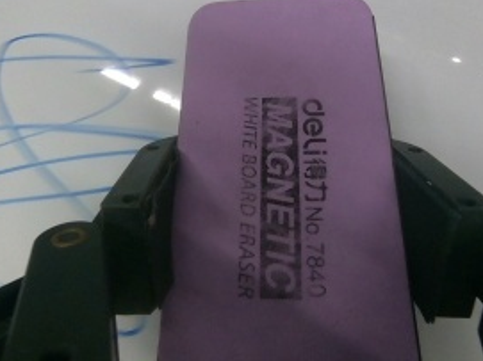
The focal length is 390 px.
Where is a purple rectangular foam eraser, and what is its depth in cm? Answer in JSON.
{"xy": [289, 292], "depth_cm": 7.1}
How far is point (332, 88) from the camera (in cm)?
8.3
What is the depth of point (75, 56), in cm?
13.6
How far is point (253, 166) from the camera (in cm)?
7.9
